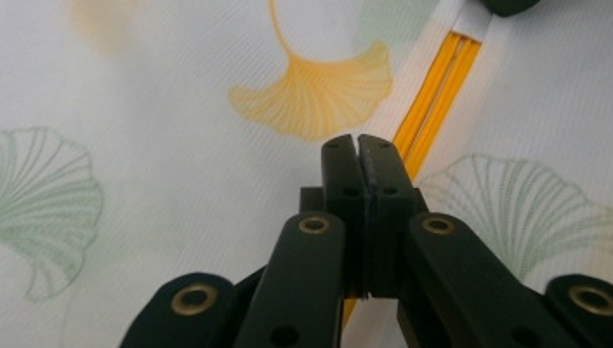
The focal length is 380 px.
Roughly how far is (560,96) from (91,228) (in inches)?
5.76

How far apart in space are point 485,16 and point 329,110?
0.210 ft

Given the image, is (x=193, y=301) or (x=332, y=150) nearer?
(x=193, y=301)

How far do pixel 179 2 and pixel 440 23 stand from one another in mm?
92

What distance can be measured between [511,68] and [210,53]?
99 millimetres

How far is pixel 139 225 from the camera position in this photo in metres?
0.107

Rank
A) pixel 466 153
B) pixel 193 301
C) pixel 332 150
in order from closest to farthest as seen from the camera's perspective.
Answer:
pixel 193 301
pixel 332 150
pixel 466 153

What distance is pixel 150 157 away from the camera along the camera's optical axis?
0.374 ft

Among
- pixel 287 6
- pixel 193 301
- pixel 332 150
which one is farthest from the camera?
pixel 287 6

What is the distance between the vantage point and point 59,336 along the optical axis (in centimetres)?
9.7

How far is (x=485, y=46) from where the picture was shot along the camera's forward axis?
122mm

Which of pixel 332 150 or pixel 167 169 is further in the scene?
pixel 167 169

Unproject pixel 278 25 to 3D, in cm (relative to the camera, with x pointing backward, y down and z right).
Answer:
(-13.2, -5.2, -0.9)

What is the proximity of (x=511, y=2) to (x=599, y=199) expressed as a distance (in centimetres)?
6.8

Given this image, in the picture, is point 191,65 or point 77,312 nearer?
point 77,312

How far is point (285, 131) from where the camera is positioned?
0.117 m

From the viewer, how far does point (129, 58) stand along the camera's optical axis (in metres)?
0.127

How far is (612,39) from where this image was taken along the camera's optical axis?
0.121 m

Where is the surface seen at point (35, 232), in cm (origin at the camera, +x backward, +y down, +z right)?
(-10.7, 1.6, -7.4)

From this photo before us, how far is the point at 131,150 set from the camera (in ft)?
0.376

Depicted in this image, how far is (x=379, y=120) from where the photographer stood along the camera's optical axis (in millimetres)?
116

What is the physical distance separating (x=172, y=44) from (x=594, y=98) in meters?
0.139

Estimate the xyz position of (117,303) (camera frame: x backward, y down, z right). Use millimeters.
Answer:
(-100, 33, -49)
